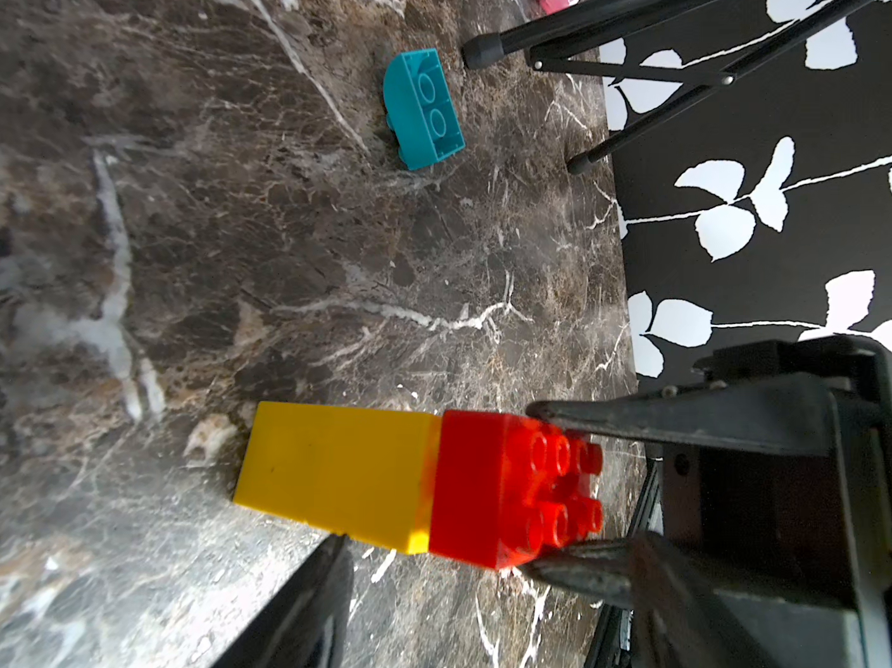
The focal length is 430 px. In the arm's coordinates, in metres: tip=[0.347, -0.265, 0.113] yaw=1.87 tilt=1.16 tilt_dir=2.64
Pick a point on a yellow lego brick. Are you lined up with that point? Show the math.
Yellow lego brick: pixel (338, 466)
Where the gripper would land if it went straight down: (447, 542)
Error right in the picture ≈ -0.002 m
Error up in the picture ≈ 0.014 m
Picture right, in the arm's axes = (cos(yaw), sin(yaw)) = (cos(1.87), sin(1.87)) = (-0.295, 0.956)
Picture up, in the arm's axes = (-sin(yaw), cos(yaw)) = (-0.956, -0.295)
Move = error right × picture right + error up × picture up = -0.002 × (-0.295, 0.956) + 0.014 × (-0.956, -0.295) = (-0.013, -0.006) m
Target = tip + move = (0.347, -0.265) + (-0.013, -0.006) = (0.334, -0.271) m
Length of the move = √((-0.013)² + (-0.006)²) = 0.014 m
Lined up (within 0.02 m)? 0.014 < 0.02, so yes
